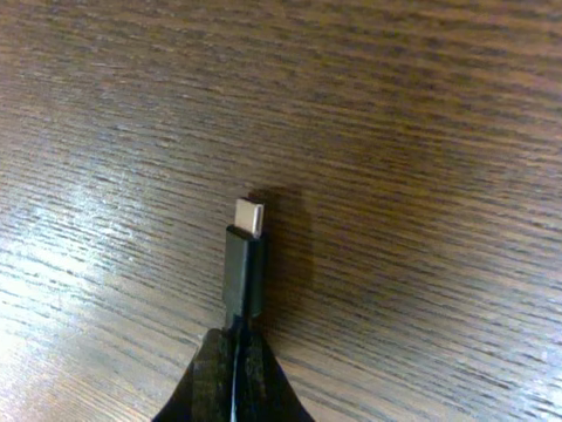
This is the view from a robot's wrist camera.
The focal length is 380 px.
Point 223,338 lies at roughly 8.5 centimeters from the camera.
The distance between the lens and point 61,47 is 9.1 centimeters.
From where the picture was taken, the bench at pixel 456,141 is about 7.2 centimeters away.
